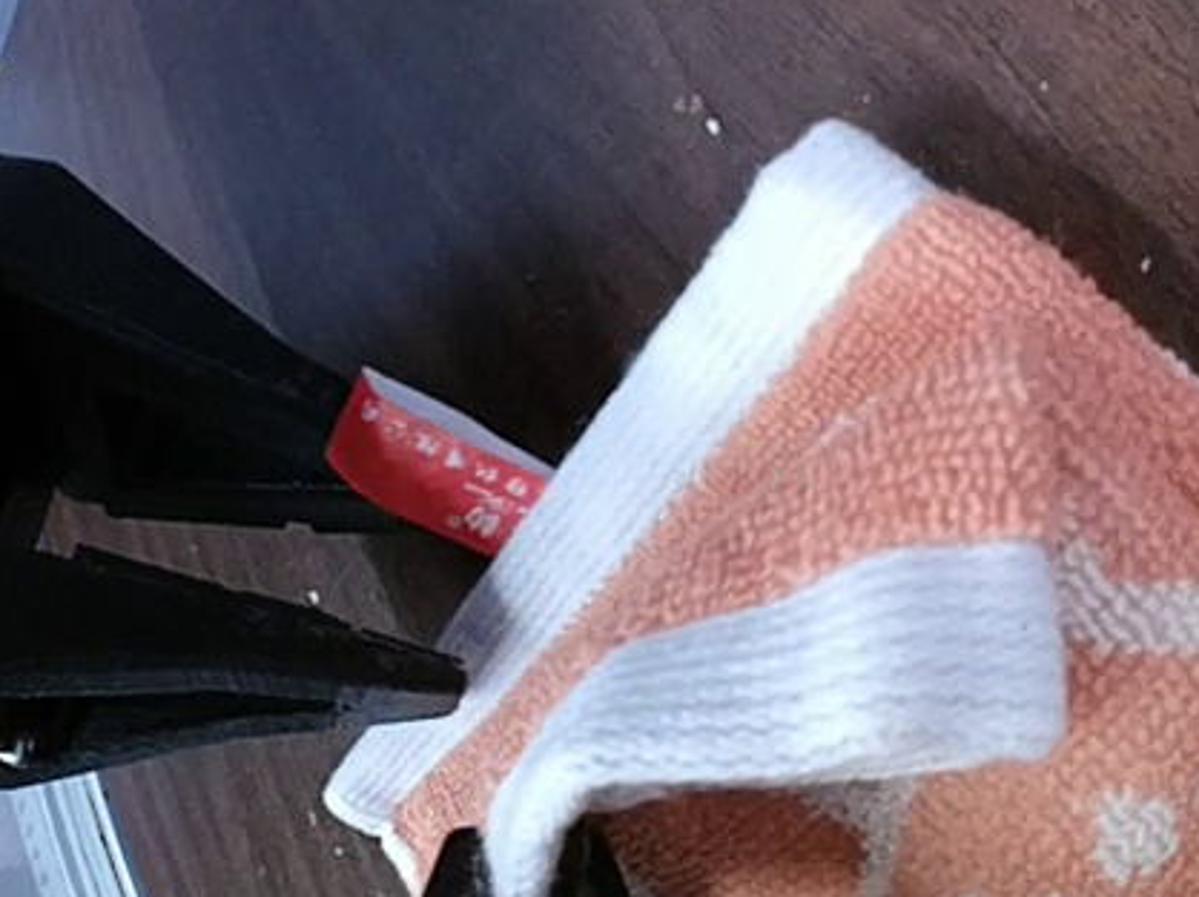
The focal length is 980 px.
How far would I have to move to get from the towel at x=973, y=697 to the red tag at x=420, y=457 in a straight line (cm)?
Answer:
7.4 cm
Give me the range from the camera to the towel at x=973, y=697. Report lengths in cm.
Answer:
5.2 cm
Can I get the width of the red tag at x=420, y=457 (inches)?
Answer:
0.6 in
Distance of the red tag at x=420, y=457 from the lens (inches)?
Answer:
4.5 in
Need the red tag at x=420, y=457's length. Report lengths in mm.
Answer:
25 mm
